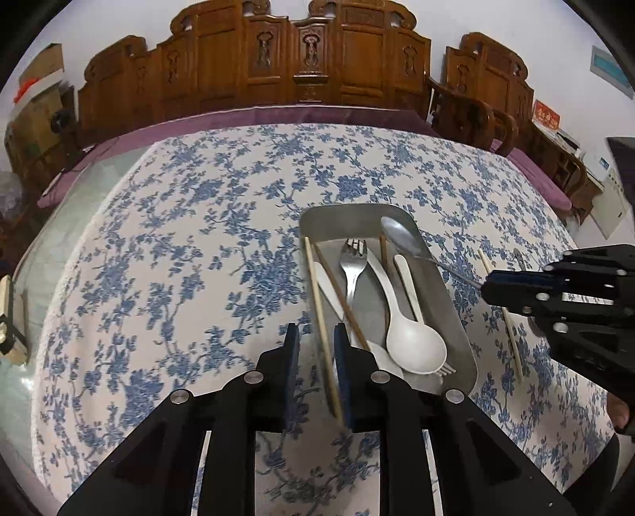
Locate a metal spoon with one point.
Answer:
(401, 238)

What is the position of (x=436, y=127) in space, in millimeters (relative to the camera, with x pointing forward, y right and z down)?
(852, 530, -631)

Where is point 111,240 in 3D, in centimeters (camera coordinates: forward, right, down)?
(28.0, -32.3, -4.7)

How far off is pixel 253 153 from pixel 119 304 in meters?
0.349

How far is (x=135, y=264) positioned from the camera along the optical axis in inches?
10.18

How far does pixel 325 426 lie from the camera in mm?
173

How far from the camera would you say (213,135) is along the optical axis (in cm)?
48.0

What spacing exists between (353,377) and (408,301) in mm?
183

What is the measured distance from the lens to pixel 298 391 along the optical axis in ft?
0.624

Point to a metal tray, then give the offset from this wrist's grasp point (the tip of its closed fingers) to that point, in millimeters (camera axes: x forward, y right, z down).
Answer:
[457,318], offset (51, 120, 6)

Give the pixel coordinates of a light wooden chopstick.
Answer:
(322, 318)

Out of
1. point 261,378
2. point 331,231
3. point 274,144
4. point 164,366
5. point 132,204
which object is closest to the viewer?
point 261,378

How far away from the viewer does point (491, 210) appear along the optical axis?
36.1cm

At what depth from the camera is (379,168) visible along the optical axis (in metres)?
0.404

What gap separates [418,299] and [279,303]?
5.73 inches

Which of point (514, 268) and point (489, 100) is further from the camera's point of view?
point (489, 100)

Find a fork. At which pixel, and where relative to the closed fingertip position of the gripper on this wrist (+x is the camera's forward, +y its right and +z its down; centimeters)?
[351,264], offset (11.2, 3.5, -4.0)

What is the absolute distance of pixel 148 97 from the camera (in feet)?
2.701

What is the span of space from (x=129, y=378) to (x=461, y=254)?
427 millimetres

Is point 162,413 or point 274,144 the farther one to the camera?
point 274,144

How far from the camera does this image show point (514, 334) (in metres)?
0.221
